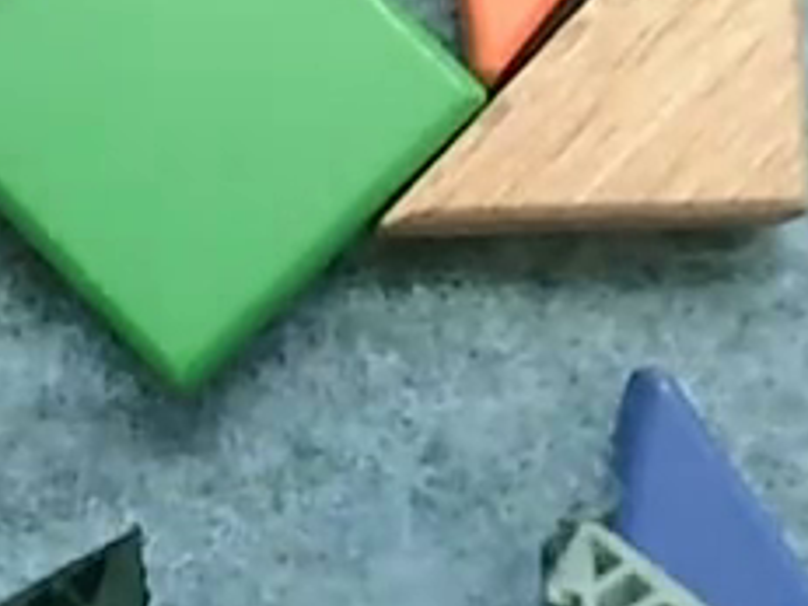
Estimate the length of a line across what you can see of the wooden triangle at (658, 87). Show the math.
Physical size ≈ 2.4 cm
Edge pixels: (578, 12), (792, 215)
Size in pixels = √((792 - 578)² + (215 - 12)²) = 295 px
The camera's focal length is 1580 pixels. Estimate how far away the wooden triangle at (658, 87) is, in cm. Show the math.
Depth = focal length · physical size / size in pixels = 1580 · 2.4 / 295 = 12.9 cm
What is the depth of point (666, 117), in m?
0.127
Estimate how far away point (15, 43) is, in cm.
12.9
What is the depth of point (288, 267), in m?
0.126
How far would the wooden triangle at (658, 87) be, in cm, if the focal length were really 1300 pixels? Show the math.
Depth = focal length · physical size / size in pixels = 1300 · 2.4 / 295 = 10.6 cm
